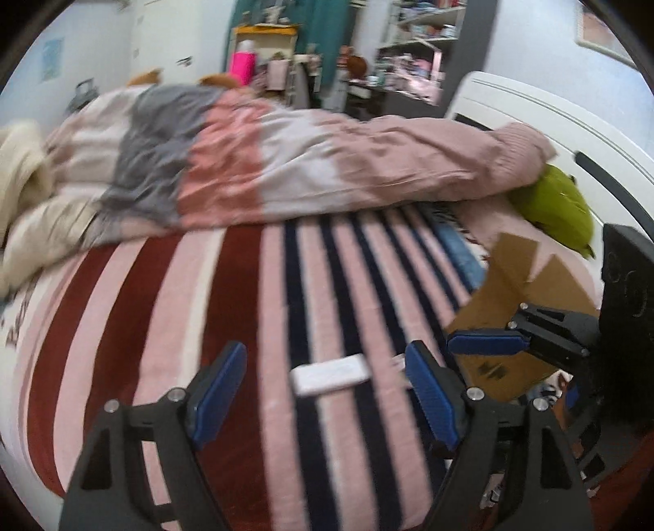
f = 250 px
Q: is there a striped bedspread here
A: yes
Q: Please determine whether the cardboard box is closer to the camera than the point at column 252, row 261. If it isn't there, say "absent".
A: yes
